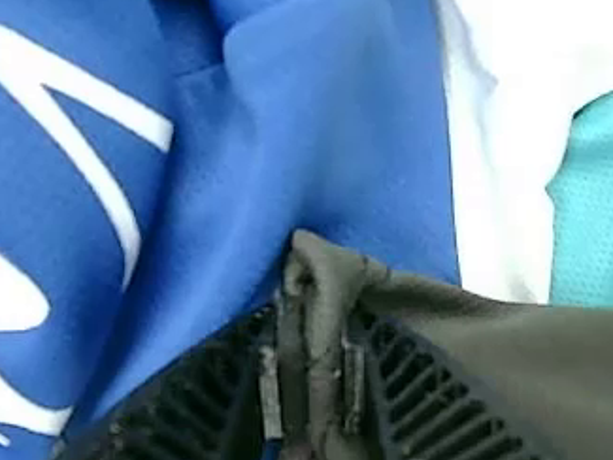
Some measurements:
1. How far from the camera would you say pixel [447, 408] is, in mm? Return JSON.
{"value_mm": 101}
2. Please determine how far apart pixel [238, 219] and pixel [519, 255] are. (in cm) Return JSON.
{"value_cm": 5.0}
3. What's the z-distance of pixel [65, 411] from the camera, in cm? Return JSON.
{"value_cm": 12.8}
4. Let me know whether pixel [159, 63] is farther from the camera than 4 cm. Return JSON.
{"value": true}
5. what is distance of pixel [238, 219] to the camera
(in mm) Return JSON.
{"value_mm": 118}
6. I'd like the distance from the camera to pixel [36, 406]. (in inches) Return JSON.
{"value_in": 5.0}
